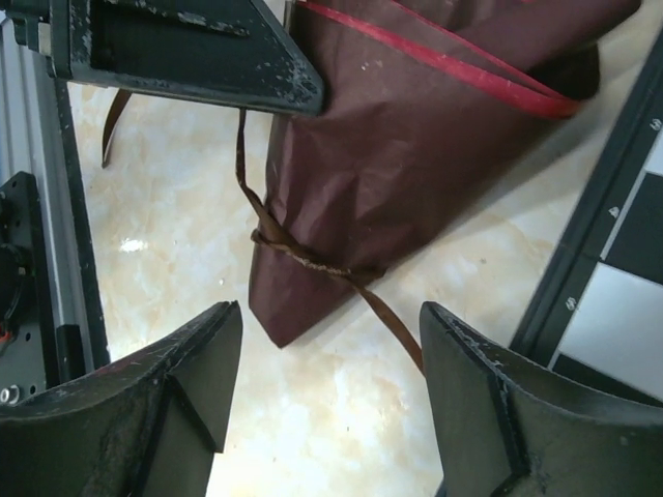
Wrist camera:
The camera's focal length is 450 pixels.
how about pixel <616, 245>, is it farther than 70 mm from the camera Yes
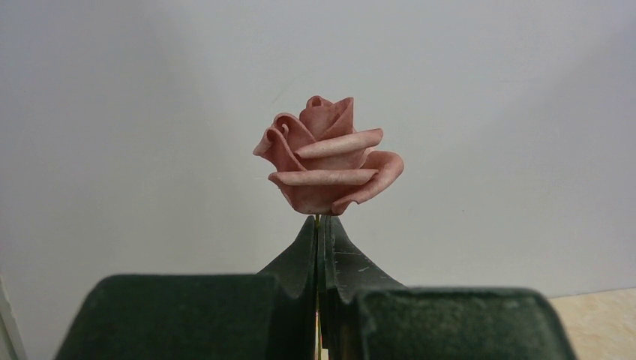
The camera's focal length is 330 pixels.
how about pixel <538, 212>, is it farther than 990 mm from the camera No
